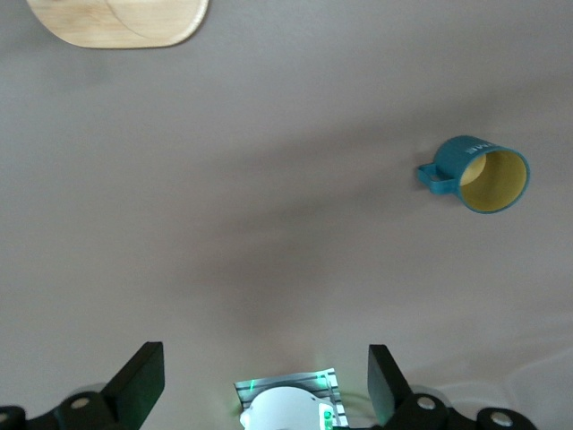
In this picture, how far from the camera is point (x=253, y=247)?
1. 226.2 centimeters
2. 54.9 centimeters
3. 111.4 centimeters
2. 54.9 centimeters
Where along the depth axis is point (x=70, y=409), counting from the camera?
1. 47.2 centimeters
2. 16.8 centimeters
3. 28.1 centimeters
4. 10.0 centimeters
4. 10.0 centimeters
What's the distance between point (x=253, y=247) and point (x=220, y=57)?
1. 109.6 centimeters
2. 54.9 centimeters
3. 218.6 centimeters
4. 27.5 centimeters
4. 27.5 centimeters
Report the depth value at point (x=454, y=123).
1. 27.6 centimeters
2. 9.6 centimeters
3. 16.2 centimeters
4. 46.9 centimeters
4. 46.9 centimeters
